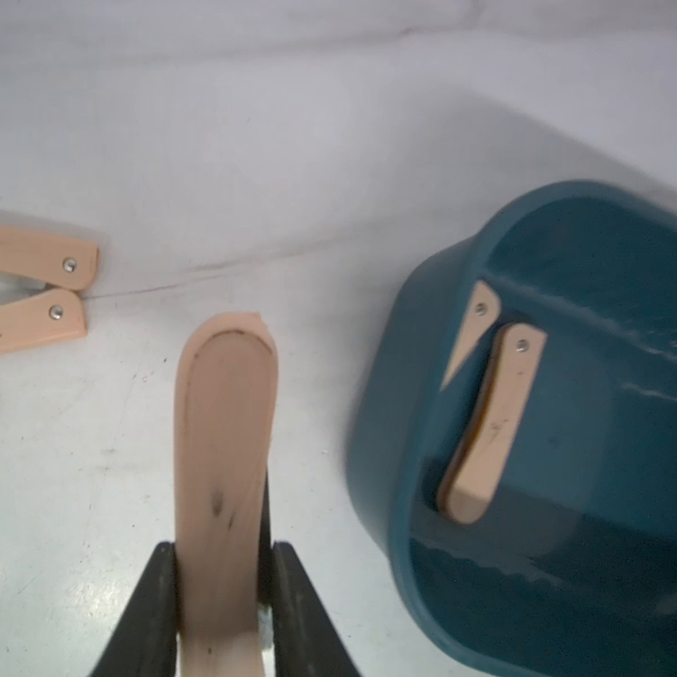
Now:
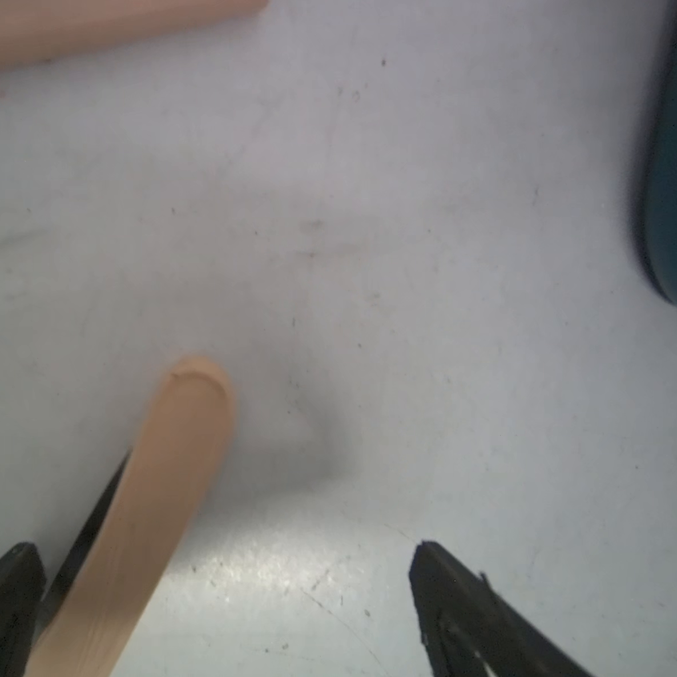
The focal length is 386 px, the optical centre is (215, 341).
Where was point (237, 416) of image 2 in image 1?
[49, 560]
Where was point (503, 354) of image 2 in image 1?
hidden
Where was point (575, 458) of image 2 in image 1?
hidden
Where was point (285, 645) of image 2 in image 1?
out of view
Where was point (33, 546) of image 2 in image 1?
on the gripper
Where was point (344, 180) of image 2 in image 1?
[132, 426]
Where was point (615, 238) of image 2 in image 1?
[336, 475]
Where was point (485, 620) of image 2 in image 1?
on the gripper
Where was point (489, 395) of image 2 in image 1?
hidden
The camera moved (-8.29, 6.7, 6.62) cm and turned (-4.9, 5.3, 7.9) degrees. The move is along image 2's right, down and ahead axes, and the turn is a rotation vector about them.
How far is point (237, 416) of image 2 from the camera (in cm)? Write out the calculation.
Match in image 1: (49, 560)
Lens distortion: small, but non-square pixels can throw off triangulation
Depth ≈ 10.3 cm
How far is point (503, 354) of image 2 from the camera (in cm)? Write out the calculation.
Match in image 1: hidden, so can't triangulate
Depth ≈ 12.0 cm
